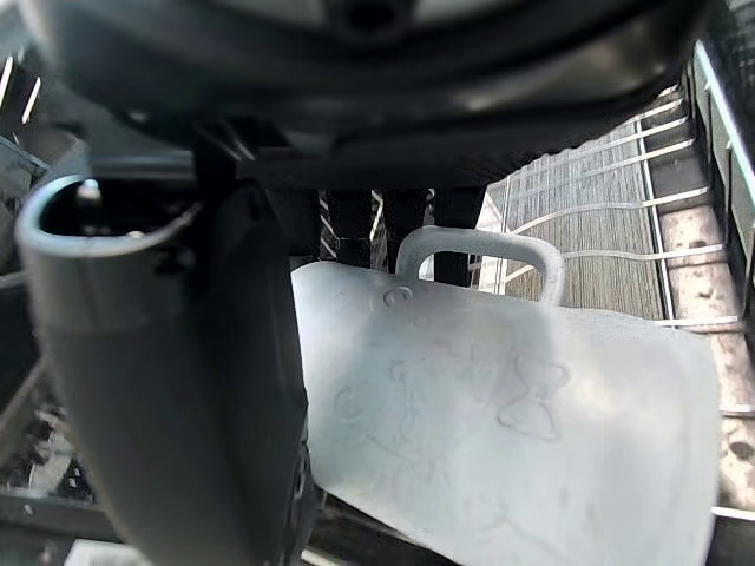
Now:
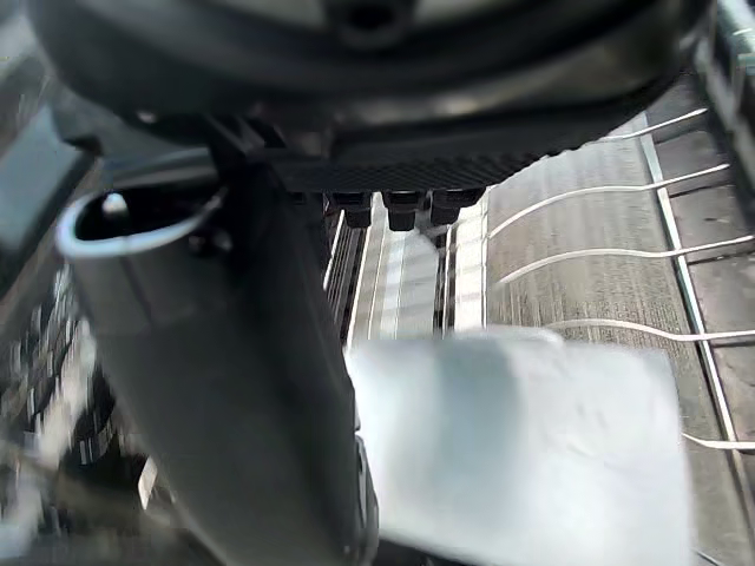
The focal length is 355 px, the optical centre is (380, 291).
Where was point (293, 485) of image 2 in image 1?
on the gripper
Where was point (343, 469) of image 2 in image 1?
on the gripper
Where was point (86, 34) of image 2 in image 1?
on the gripper
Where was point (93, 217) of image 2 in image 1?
on the gripper
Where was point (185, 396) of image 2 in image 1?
on the gripper
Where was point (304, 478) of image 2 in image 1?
on the gripper
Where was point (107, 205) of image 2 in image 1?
on the gripper
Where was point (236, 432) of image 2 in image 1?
on the gripper
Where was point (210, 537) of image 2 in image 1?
on the gripper
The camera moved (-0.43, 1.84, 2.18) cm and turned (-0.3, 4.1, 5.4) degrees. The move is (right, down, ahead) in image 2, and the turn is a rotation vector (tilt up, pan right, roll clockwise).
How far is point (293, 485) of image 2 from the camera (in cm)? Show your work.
Same point in image 1: it moves with the camera, so can't triangulate
Depth by eye ≈ 6.7 cm
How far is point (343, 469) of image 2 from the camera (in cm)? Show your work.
Same point in image 1: it moves with the camera, so can't triangulate
Depth by eye ≈ 7.8 cm
